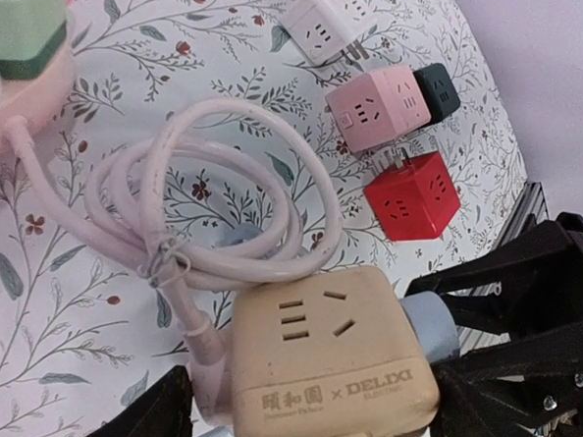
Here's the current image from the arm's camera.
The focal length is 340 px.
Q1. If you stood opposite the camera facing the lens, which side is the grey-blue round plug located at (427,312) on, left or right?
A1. left

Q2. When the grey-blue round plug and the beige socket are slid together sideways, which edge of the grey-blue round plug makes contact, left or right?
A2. left

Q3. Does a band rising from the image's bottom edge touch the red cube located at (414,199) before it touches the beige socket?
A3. no

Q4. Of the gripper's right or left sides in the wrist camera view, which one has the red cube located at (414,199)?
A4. right

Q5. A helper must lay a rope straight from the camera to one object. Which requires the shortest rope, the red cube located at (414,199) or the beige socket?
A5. the beige socket

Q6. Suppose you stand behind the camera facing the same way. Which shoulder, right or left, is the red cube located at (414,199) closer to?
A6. right

